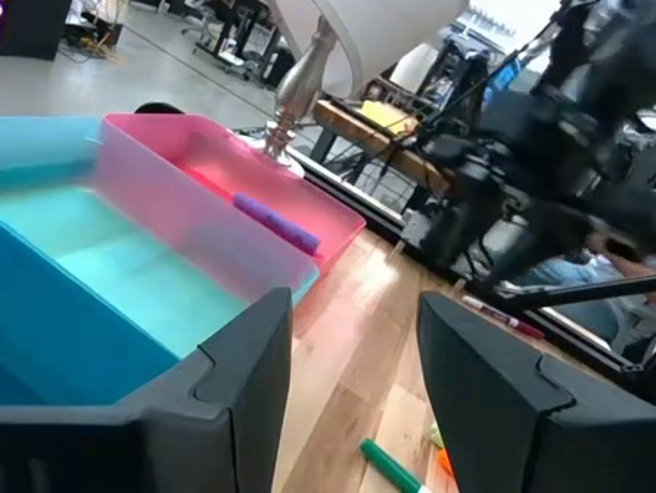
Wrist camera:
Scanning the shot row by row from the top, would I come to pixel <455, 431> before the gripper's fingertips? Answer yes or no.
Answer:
no
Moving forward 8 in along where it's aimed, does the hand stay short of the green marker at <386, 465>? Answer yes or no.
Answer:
no
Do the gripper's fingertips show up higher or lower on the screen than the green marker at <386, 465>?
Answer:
higher
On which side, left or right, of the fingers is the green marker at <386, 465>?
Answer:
right
